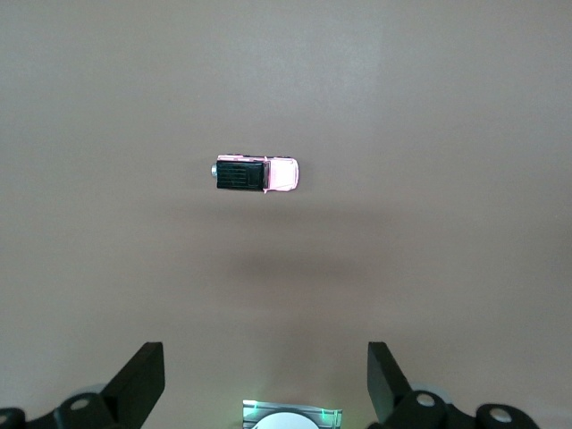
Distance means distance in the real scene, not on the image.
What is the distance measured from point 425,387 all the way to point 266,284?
367mm

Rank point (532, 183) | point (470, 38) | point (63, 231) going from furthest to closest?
point (63, 231), point (532, 183), point (470, 38)

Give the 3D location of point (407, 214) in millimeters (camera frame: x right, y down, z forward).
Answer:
(196, -7, 570)

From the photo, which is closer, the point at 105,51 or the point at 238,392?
the point at 105,51

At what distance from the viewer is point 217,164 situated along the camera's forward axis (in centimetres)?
51.3

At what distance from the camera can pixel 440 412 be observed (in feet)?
0.323

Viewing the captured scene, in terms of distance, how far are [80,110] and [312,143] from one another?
0.372m

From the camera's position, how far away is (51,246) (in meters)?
0.610

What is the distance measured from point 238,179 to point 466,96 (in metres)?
0.367

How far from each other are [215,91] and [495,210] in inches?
19.17

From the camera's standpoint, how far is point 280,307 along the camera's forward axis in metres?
0.624

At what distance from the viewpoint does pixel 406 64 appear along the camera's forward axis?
1.676ft

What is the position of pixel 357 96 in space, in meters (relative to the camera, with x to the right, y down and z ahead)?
(0.104, -0.186, 0.525)

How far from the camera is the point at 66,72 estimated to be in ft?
1.746

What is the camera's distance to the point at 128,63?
20.70 inches

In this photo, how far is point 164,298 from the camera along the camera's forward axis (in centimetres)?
62.7

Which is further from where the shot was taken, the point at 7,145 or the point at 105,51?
the point at 7,145

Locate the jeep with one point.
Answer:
(256,174)
